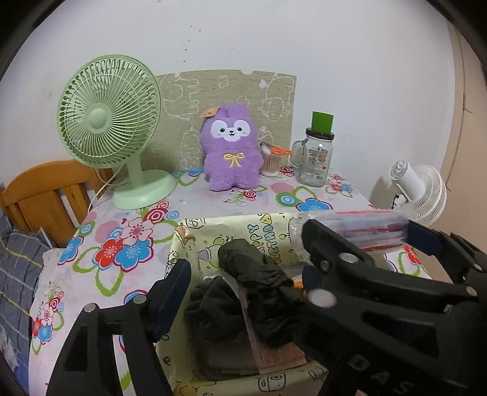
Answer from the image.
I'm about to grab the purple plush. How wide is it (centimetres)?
13.1 centimeters
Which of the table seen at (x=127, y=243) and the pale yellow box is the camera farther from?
the table
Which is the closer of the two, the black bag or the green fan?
the black bag
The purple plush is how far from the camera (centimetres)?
39.3 centimeters
